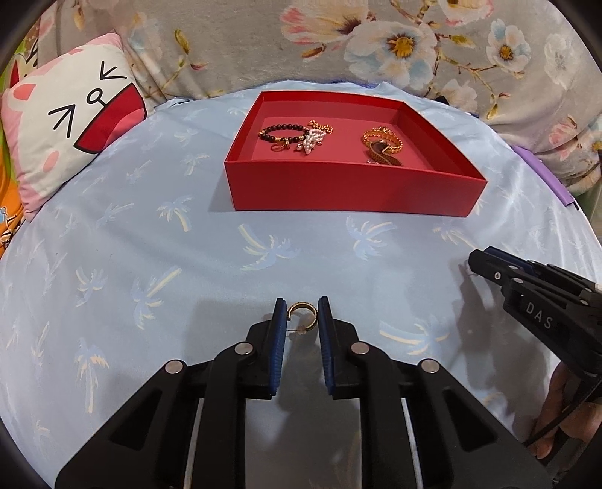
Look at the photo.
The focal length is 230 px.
(1) In this image, is the spot at [280, 267] over 3 inches away from the camera? Answer yes or no.
Solution: Yes
(2) Give me the range from the camera to the spot at [458, 218].
Solution: Approximately 8.0 inches
(3) Now find how far the spot at [139, 372] is from the spot at [260, 177].
Solution: Approximately 6.4 inches
(4) Checking: how far is the spot at [363, 344] from my camera right now?
Solution: Approximately 3.1 inches
(5) Distance of the spot at [139, 372] from the lens?
Solution: Approximately 4.0 inches
(6) Is the spot at [261, 406] more distant from the camera than 7 inches? Answer yes or no.
Solution: No
(7) Depth-wise, the spot at [260, 177] or the spot at [464, 224]: which comes first?
Solution: The spot at [260, 177]
(8) The spot at [458, 218] from the spot at [464, 224], distance?
Solution: Approximately 0.4 inches
